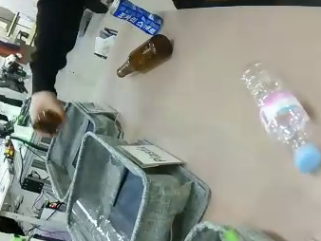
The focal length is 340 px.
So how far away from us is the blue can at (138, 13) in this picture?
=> That's 31.8 inches.
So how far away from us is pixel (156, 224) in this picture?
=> That's 18.3 inches.
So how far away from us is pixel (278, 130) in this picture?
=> That's 15.3 inches.
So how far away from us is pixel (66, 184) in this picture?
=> That's 35.4 inches.
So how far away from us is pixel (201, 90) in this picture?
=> That's 24.3 inches.
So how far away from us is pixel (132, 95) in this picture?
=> That's 33.6 inches.
